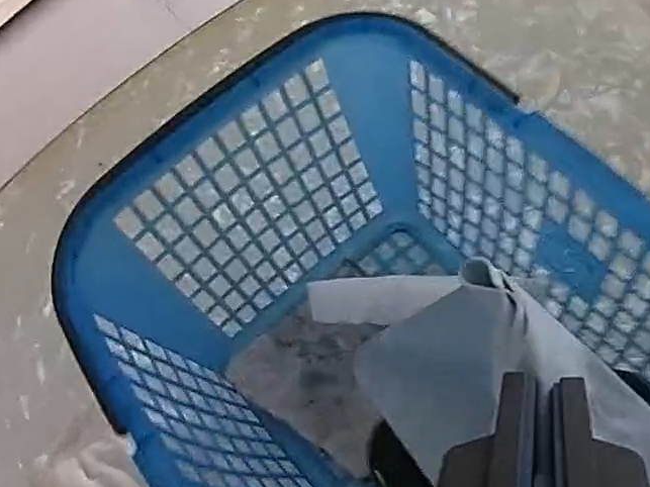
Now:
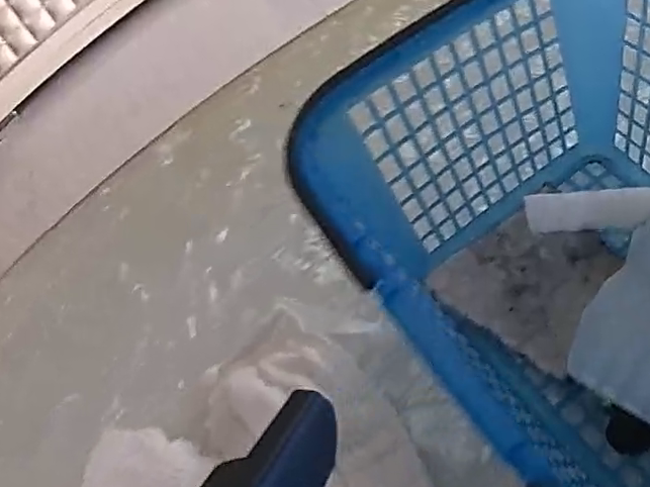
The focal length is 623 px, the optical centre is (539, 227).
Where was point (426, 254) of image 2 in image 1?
[227, 340]
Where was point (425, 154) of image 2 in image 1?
[206, 247]
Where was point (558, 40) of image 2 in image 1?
[342, 114]
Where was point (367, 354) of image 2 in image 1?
hidden
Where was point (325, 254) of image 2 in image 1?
hidden
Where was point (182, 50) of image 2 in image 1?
[49, 66]
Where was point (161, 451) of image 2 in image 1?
out of view
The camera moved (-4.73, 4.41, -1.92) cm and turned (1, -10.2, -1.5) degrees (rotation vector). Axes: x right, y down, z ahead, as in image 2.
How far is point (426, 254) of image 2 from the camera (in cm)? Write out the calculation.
Same point in image 1: (227, 340)
Lens distortion: too large to triangulate
Estimated depth ≈ 31.3 cm
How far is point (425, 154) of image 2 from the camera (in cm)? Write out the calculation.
Same point in image 1: (206, 247)
Lens distortion: too large to triangulate
Estimated depth ≈ 28.4 cm
